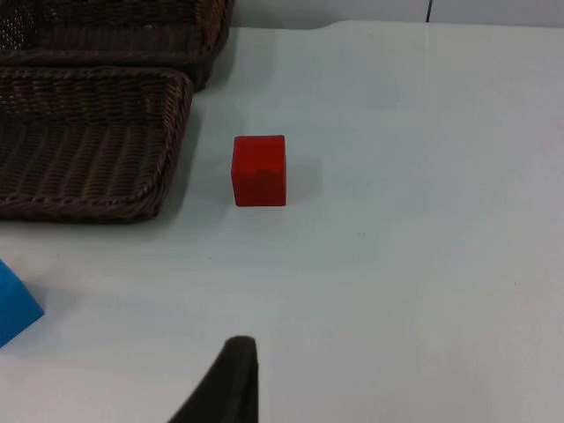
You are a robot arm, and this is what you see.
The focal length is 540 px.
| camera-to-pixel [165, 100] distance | 56.4 cm |
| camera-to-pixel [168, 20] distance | 70.7 cm |
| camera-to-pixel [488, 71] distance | 64.5 cm |
